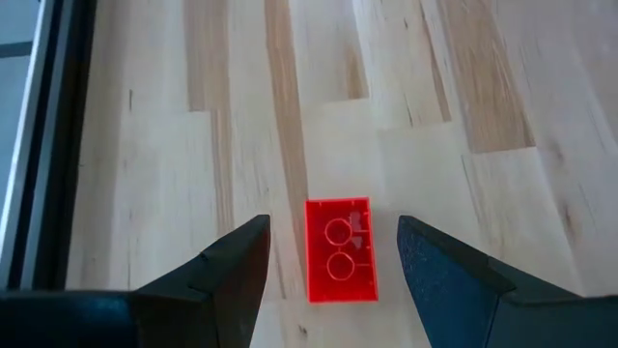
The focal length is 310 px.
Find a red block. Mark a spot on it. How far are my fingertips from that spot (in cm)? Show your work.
Where the fingertips would meet: at (340, 231), depth ≈ 11.0 cm
Red block: at (342, 279), depth ≈ 14.6 cm
Forward = object depth - fingertip depth = 14.6 - 11.0 = 3.6 cm
Right of the fingertips ≈ 0.4 cm
Down from the fingertips ≈ 2.9 cm
Straight-line distance = √(forward² + right² + down²) = √(3.6² + 0.4² + 2.9²) = 4.6 cm
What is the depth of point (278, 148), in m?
0.188
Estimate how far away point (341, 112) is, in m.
0.193
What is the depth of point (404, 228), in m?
0.102
